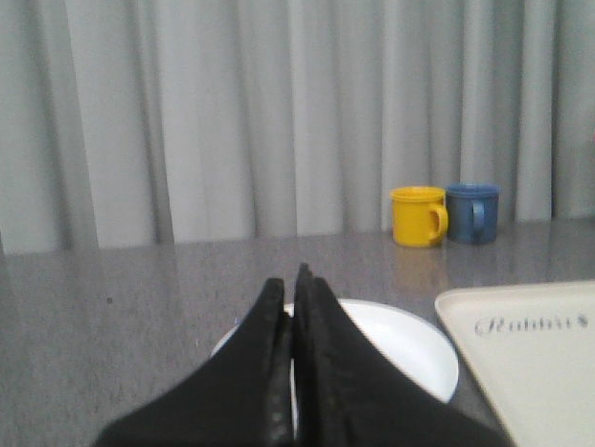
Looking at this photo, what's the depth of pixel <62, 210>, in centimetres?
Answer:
Pixel <62, 210> has a depth from the camera of 74 cm.
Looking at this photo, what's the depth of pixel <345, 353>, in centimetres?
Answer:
Pixel <345, 353> has a depth from the camera of 8 cm.
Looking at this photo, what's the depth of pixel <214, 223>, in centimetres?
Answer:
Pixel <214, 223> has a depth from the camera of 74 cm.
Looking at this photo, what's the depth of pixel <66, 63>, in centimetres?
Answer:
Pixel <66, 63> has a depth from the camera of 68 cm.
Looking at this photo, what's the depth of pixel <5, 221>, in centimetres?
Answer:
Pixel <5, 221> has a depth from the camera of 72 cm.
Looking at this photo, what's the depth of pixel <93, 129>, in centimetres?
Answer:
Pixel <93, 129> has a depth from the camera of 69 cm.
